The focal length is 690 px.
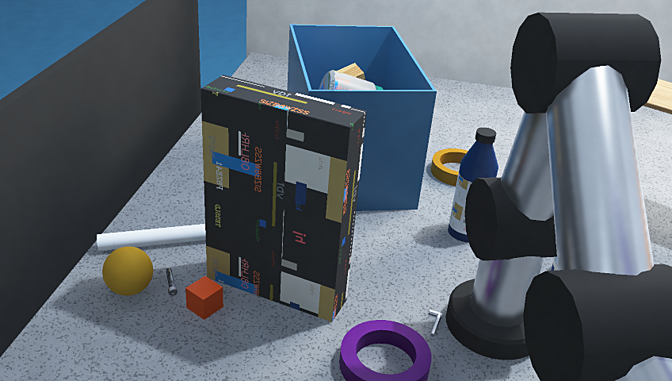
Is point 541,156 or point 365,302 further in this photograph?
point 365,302

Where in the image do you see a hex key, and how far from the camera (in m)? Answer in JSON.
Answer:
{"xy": [436, 322], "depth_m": 0.945}

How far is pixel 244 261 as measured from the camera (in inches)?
37.46

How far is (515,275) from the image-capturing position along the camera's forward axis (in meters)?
0.860

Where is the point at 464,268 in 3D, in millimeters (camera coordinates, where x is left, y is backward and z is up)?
(-197, -1061, -119)

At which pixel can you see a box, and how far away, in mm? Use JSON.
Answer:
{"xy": [280, 193], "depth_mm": 869}

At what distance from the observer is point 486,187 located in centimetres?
82.5

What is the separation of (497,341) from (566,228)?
0.320 m

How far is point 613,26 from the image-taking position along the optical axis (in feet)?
2.217

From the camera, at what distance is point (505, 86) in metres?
1.680

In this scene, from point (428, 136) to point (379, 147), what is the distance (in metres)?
0.081

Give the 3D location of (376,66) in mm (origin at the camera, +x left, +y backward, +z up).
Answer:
(-78, -1359, 243)

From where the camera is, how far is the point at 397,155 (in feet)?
3.701

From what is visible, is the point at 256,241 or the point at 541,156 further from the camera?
the point at 256,241

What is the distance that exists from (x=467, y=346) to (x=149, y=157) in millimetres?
940

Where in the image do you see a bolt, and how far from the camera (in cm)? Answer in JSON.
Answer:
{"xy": [171, 282], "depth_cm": 96.9}

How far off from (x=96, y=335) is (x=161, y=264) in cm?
15.8

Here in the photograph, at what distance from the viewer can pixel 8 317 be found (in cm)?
111.0

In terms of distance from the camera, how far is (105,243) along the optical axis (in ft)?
3.344
